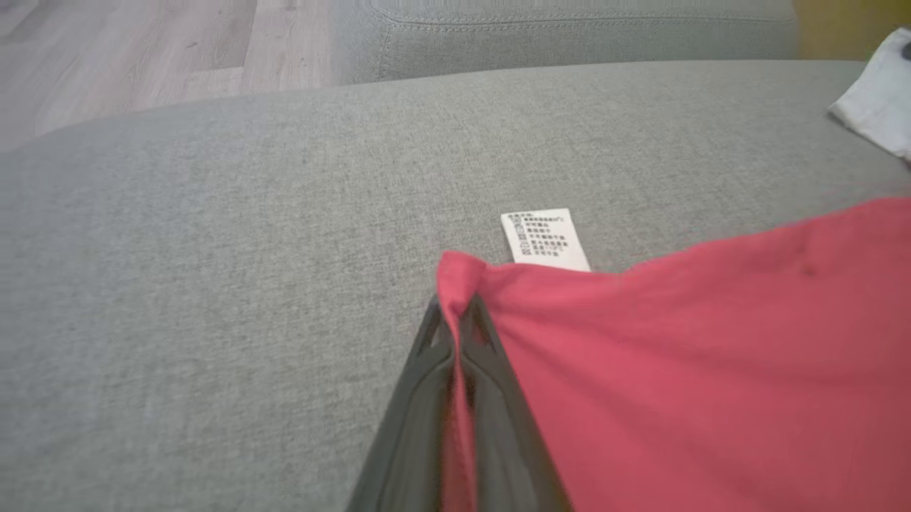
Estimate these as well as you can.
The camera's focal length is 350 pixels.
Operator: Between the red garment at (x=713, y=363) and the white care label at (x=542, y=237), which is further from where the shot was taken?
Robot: The white care label.
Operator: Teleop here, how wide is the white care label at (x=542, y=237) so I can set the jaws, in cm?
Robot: About 2.4 cm, judging by the image.
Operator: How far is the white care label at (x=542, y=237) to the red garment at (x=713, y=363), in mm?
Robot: About 62 mm apart.
